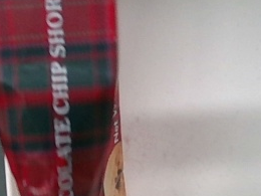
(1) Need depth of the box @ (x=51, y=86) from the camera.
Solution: 9.0 cm.
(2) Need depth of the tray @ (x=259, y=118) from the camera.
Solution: 22.4 cm.
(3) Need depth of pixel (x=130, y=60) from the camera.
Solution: 22.4 cm.
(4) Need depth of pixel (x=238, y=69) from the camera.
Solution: 22.1 cm.
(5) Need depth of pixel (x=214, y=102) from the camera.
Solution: 22.4 cm.
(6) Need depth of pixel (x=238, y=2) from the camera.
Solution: 21.7 cm.
